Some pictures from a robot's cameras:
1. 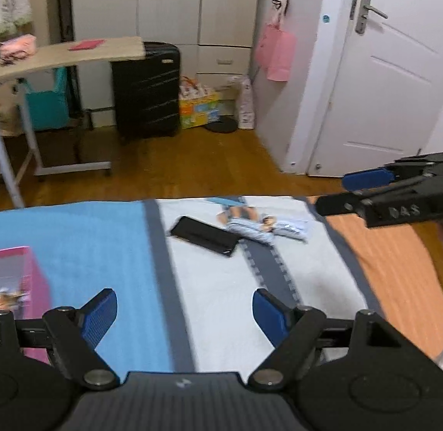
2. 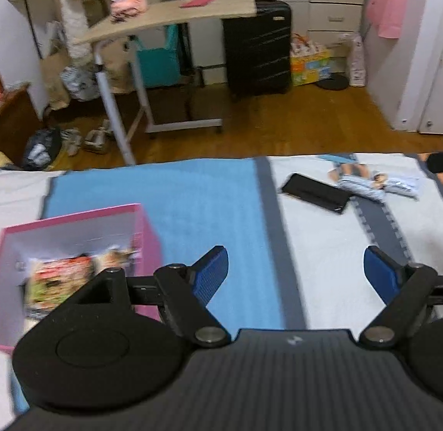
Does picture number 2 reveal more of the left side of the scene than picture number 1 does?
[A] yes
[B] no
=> A
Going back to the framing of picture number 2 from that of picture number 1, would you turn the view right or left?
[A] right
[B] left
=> B
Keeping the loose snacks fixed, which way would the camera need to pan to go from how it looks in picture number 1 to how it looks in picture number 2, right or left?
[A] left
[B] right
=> A
